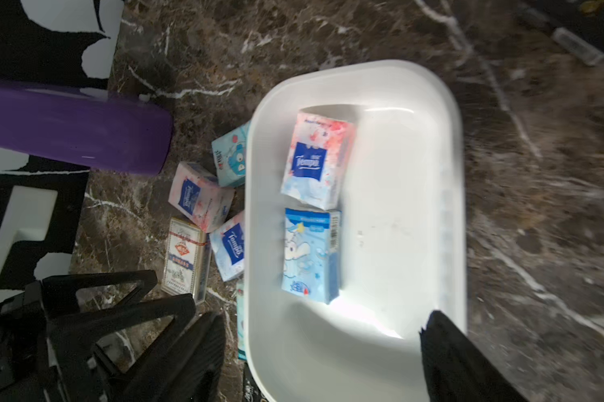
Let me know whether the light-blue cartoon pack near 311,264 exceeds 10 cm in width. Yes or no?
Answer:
No.
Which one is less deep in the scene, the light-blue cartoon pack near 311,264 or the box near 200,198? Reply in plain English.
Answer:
That's the light-blue cartoon pack.
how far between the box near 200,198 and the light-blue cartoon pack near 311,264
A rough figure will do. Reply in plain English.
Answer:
It comes to 15 cm.
